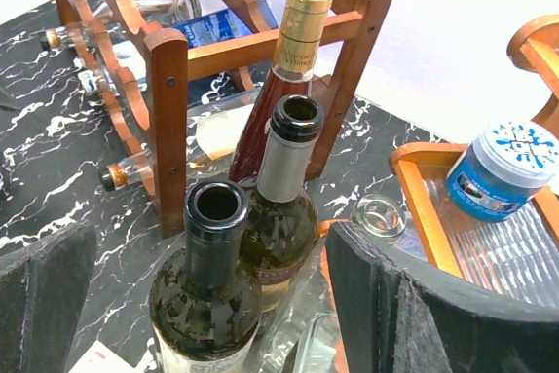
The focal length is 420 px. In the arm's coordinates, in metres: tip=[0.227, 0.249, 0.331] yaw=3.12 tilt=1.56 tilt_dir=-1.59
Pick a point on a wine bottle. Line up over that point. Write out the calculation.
Wine bottle: pixel (206, 297)
Where the gripper would land: (204, 353)
Gap right in the image ≈ 0.000 m
Gap up in the image ≈ 0.018 m
Image right, in the arm's axes = (cos(yaw), sin(yaw)) = (cos(3.12), sin(3.12)) = (-1.000, 0.022)
Image up, in the arm's axes = (-sin(yaw), cos(yaw)) = (-0.022, -1.000)
Move = gap right × image right + gap up × image up = 0.000 × (-1.000, 0.022) + 0.018 × (-0.022, -1.000) = (0.000, -0.018) m
Target = tip + move = (0.227, 0.249) + (0.000, -0.018) = (0.227, 0.231) m
Distance to move = √(0.000² + (-0.018)²) = 0.018 m
Lined up already (within 0.02 m)? 0.018 < 0.02, so yes
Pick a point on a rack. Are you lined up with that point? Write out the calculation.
Rack: pixel (177, 65)
Where the gripper would land: (204, 353)
Gap right in the image ≈ -0.028 m
Gap up in the image ≈ 0.184 m
Image right, in the arm's axes = (cos(yaw), sin(yaw)) = (cos(3.12), sin(3.12)) = (-1.000, 0.022)
Image up, in the arm's axes = (-sin(yaw), cos(yaw)) = (-0.022, -1.000)
Move = gap right × image right + gap up × image up = -0.028 × (-1.000, 0.022) + 0.184 × (-0.022, -1.000) = (0.024, -0.185) m
Target = tip + move = (0.227, 0.249) + (0.024, -0.185) = (0.251, 0.064) m
Distance to move = √(0.024² + (-0.185)²) = 0.187 m
Lined up (within 0.02 m)? 0.187 ≥ 0.02, so no
